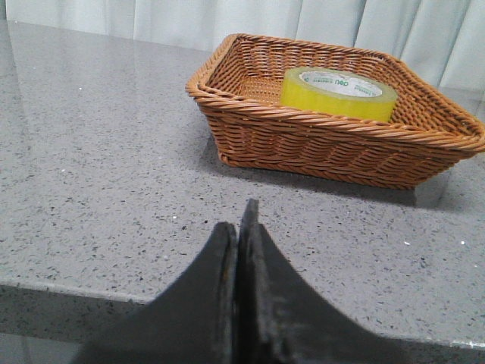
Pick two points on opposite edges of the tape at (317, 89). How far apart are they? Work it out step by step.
Actual span: about 10.4 cm
Edge pixels: (283, 84), (395, 101)
Span in pixels = sqrt((395 - 283)^2 + (101 - 84)^2) = 113 px
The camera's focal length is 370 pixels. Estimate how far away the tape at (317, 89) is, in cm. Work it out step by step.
Depth = focal length * actual span / span in pixels = 370 * 10.4 / 113 = 34.1 cm
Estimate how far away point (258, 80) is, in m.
0.552
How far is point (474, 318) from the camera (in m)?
0.202
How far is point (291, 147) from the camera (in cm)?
29.1
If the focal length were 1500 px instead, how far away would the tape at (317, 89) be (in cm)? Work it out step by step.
Depth = focal length * actual span / span in pixels = 1500 * 10.4 / 113 = 138.1 cm
